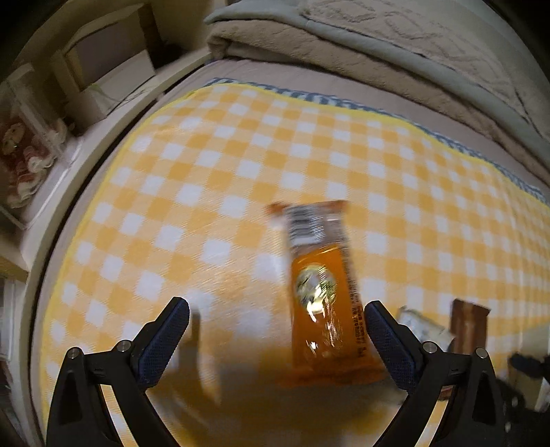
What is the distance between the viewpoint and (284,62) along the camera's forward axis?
0.37 m

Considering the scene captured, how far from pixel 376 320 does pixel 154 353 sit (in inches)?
3.92

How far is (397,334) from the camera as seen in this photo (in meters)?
0.07

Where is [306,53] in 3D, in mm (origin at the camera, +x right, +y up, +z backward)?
(65, 375, -331)

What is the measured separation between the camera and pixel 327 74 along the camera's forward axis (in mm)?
348

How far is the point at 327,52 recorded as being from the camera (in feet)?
1.05

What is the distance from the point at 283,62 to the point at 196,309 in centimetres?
49.3

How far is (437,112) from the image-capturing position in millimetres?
320

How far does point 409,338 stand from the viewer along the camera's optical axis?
0.07 m

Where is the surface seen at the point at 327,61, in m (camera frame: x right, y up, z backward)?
(0.109, 0.357, -0.332)

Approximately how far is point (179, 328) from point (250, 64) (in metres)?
0.50

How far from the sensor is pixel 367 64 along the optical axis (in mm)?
313

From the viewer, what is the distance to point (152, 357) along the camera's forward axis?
0.213 feet

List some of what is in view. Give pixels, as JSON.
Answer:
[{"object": "yellow checked cloth", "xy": [241, 179]}, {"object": "silvery wrapper", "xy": [421, 325]}, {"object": "orange snack packet", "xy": [323, 292]}]
